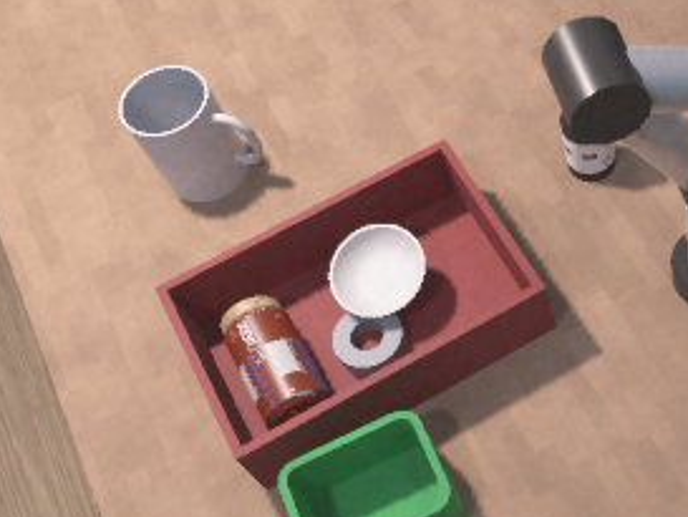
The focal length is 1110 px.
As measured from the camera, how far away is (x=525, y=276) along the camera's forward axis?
0.99m

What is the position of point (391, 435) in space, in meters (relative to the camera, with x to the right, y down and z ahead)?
(0.042, 0.153, 0.980)

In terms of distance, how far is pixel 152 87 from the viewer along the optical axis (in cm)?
120.4

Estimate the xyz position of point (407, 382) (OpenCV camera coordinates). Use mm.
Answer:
(56, 109, 997)

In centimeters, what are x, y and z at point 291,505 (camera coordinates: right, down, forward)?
(-4.1, 20.4, 94.8)

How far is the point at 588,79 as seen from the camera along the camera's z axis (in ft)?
2.41

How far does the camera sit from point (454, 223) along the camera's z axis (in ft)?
3.70

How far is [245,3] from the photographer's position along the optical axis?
4.502ft

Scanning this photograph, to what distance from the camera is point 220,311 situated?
114.2 cm

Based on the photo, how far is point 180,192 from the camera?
48.48 inches

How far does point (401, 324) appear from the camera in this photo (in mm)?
1084

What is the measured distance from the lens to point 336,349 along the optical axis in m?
1.07
